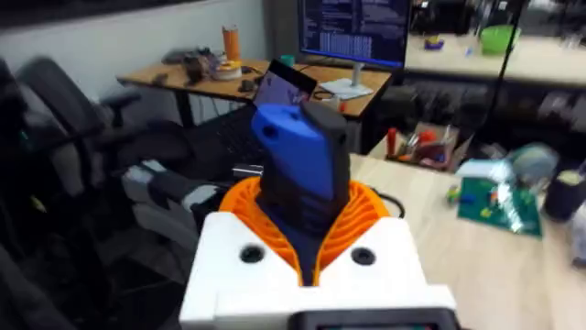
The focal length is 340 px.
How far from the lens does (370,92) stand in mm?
1661

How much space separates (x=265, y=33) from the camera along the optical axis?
11.262ft

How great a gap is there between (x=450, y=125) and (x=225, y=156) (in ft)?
6.51

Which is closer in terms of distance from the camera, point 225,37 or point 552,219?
point 552,219

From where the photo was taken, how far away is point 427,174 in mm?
865

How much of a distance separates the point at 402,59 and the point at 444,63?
816 millimetres

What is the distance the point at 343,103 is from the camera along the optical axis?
1.55m

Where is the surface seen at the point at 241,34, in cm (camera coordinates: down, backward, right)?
(-117.2, -311.4, -51.8)

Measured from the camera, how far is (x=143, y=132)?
1682 mm

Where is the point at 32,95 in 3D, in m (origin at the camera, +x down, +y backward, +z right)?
(-0.293, -1.515, -1.199)

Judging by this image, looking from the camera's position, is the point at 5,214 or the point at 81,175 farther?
the point at 81,175

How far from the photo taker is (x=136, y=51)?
7.409 ft

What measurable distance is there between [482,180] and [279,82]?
2.140ft

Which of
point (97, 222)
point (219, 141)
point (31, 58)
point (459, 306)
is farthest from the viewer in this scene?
point (97, 222)

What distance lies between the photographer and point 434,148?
1.09m

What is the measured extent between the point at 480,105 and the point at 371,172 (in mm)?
2273

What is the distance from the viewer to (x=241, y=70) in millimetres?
2070

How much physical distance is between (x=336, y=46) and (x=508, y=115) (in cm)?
130.8

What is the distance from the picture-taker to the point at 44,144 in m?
1.08

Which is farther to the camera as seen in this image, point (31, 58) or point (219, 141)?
point (31, 58)

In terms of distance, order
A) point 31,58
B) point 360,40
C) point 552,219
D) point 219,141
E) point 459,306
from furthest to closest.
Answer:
point 31,58 → point 360,40 → point 219,141 → point 552,219 → point 459,306

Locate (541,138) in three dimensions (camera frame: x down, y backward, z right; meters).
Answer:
(-0.125, -1.955, 1.431)

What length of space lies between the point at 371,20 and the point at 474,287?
3.864 feet
